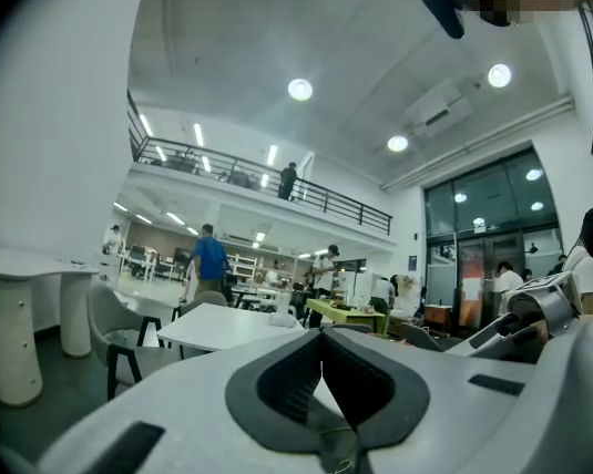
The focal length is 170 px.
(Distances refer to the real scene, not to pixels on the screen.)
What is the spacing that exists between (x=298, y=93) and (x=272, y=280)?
4.335 meters

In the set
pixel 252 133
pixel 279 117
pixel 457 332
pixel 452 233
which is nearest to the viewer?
pixel 457 332

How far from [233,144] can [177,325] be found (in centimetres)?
686.1

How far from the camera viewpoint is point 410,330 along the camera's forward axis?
989 millimetres

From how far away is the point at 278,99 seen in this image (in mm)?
3700

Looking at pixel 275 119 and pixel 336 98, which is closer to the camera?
pixel 336 98

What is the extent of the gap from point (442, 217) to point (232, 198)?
5.756 m

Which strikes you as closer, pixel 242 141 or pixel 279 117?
pixel 279 117

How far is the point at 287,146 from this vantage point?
5731mm

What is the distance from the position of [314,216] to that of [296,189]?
103.1 centimetres

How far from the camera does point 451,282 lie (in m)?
3.187

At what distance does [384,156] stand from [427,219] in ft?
8.478

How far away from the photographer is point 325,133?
4599 millimetres

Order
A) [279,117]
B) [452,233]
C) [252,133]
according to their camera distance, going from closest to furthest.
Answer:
1. [452,233]
2. [279,117]
3. [252,133]

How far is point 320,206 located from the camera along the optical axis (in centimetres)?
464.9

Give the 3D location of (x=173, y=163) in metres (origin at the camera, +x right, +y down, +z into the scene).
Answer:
(-3.198, -1.912, 3.723)

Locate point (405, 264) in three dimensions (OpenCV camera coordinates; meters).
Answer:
(3.347, 0.825, 4.506)

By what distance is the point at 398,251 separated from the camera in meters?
4.847

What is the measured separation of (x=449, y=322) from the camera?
288.0cm

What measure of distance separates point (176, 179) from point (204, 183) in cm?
68.0

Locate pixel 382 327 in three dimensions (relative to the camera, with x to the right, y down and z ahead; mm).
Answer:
(1107, 1180, 1829)

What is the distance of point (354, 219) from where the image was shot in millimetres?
4986

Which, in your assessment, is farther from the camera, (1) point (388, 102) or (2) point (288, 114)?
(2) point (288, 114)
